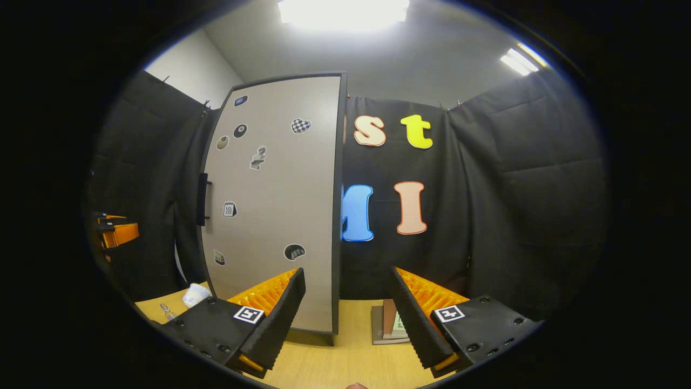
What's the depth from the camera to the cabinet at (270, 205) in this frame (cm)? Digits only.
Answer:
36.5
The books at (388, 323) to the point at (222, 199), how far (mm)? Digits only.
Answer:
926
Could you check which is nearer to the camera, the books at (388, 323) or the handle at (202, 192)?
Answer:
handle
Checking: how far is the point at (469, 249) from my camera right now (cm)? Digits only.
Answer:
63.5
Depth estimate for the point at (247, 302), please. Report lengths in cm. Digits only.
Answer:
7.7
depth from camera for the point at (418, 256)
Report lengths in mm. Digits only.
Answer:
789
